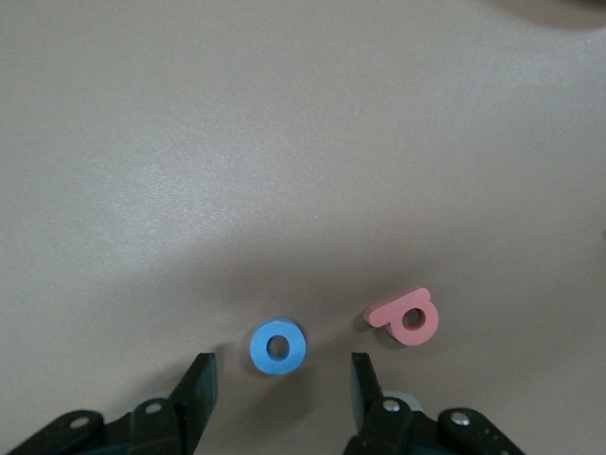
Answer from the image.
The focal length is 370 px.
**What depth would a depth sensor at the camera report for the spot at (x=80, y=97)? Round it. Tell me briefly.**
Roughly 16 centimeters from the viewpoint.

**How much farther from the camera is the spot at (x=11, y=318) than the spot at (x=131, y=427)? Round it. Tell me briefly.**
5 centimeters more distance.

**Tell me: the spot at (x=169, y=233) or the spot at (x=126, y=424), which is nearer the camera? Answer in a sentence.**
The spot at (x=126, y=424) is closer to the camera.

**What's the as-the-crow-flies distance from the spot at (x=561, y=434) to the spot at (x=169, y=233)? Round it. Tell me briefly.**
Looks like 23 centimeters.

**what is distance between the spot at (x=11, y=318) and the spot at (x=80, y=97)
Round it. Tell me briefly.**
Estimated: 10 centimeters.

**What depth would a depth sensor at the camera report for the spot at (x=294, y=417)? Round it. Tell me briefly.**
17 centimeters.

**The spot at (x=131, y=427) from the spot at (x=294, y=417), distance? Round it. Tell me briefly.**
Estimated: 9 centimeters.

